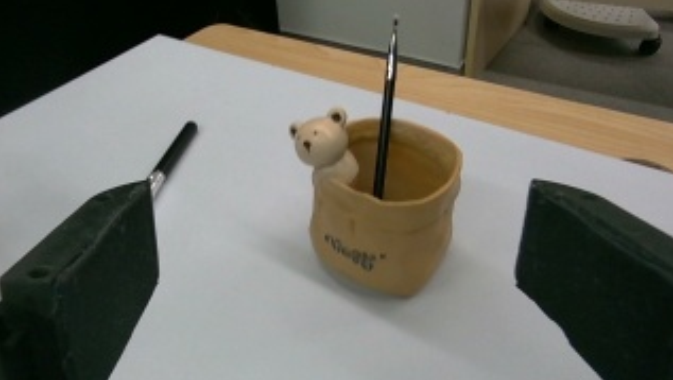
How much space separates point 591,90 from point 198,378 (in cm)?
160.9

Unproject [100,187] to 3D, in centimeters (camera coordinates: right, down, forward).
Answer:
(-19.4, -0.2, 36.3)

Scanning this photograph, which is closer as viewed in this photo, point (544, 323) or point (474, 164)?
point (544, 323)

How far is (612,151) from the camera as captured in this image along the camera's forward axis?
386mm

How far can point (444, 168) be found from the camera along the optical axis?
255 millimetres

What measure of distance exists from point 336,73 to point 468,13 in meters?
1.07

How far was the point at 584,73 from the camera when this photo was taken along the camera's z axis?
1.60 meters

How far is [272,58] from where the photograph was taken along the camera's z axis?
0.55 meters

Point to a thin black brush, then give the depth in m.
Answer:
[387, 105], 0.266 m

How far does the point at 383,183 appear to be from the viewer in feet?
0.89

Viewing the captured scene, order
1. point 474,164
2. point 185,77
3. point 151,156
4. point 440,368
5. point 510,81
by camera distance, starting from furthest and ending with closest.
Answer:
point 510,81 > point 185,77 > point 151,156 > point 474,164 > point 440,368

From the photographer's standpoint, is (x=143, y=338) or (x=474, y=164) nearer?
(x=143, y=338)

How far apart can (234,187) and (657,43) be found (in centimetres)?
178.6

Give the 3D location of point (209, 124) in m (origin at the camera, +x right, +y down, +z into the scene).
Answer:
(-0.119, -0.061, 0.420)

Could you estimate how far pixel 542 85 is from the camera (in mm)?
1560

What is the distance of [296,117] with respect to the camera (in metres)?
0.42

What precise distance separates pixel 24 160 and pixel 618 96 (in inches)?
63.26

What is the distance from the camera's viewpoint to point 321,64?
53.0cm
